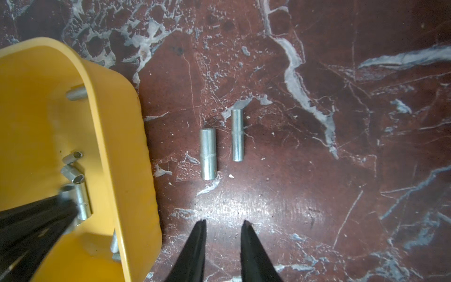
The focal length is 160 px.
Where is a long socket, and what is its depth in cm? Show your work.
Position in the image: (237, 113)
Endpoints: (237, 109), (238, 161)
Apparent size = √((238 - 237)² + (161 - 109)²) = 52 px
Real size ≈ 4.7 cm
Depth = focal length · real size / apparent size = 160 · 4.7 / 52 = 14.5 cm
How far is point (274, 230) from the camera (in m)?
0.167
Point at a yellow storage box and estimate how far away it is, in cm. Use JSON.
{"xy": [50, 125], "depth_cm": 20.9}
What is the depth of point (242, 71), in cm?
15.4
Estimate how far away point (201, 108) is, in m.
0.168
